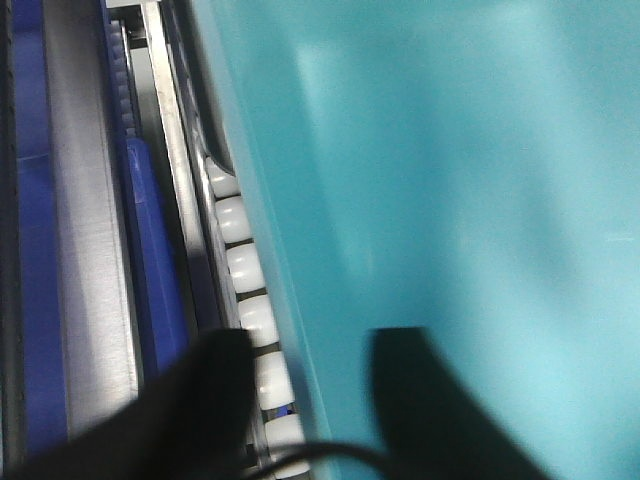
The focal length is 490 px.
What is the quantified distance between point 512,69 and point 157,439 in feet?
0.701

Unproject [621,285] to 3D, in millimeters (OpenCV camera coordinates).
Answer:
(132, 29, 213)

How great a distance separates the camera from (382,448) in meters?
0.097

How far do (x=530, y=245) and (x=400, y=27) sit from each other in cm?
11.1

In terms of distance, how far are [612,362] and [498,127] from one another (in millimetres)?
108

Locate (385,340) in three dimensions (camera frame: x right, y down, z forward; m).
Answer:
(0.017, 0.028, 0.113)

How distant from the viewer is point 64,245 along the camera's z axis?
0.268 m

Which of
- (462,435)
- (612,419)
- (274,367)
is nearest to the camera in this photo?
(462,435)

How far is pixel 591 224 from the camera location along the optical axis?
216 mm

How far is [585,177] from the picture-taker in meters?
0.219

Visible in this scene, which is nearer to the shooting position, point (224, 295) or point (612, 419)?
point (612, 419)

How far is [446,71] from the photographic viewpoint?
0.729 ft

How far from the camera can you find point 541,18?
0.226 meters

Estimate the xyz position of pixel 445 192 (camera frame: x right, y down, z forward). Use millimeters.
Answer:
(59, -11, 214)

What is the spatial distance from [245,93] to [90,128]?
0.398ft

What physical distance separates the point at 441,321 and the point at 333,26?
13.8 cm

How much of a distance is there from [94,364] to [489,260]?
193 mm

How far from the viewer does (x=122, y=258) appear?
0.872 ft

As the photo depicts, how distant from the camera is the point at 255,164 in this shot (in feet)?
0.719

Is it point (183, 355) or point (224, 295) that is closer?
point (183, 355)

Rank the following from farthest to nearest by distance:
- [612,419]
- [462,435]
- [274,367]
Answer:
[274,367]
[612,419]
[462,435]

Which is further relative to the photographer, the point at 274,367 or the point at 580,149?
the point at 274,367

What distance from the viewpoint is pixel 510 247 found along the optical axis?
0.211 meters
